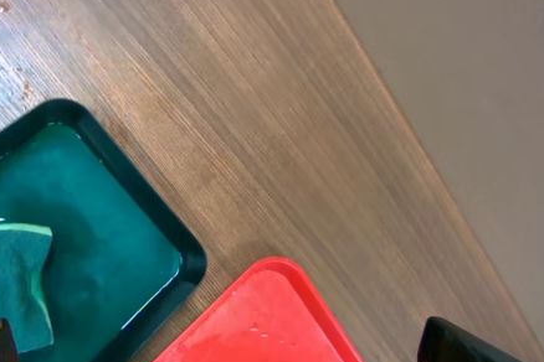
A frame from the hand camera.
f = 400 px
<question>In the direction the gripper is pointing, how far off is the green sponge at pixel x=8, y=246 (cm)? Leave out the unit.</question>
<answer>16.9</answer>
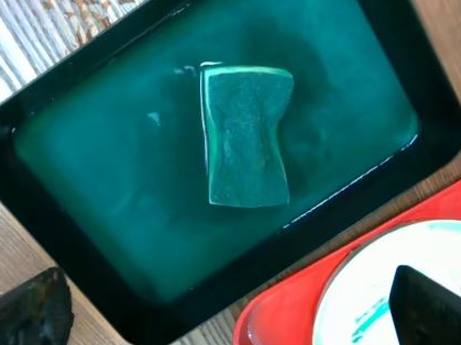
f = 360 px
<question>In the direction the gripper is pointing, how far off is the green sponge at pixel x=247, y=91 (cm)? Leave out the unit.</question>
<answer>15.0</answer>
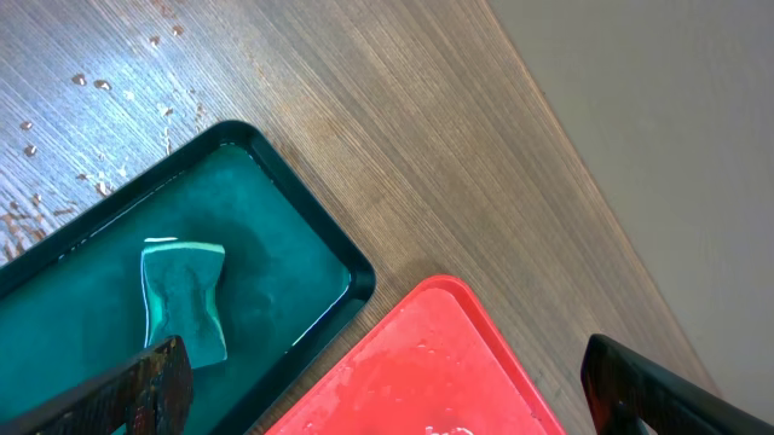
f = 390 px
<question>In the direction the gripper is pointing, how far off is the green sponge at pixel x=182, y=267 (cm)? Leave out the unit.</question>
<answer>16.8</answer>
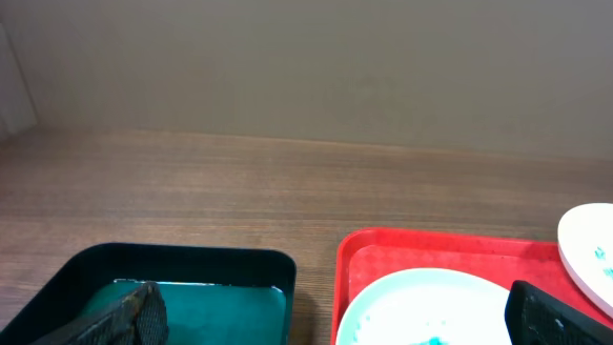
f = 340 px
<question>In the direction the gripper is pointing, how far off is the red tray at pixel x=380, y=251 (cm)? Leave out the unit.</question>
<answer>22.6</answer>
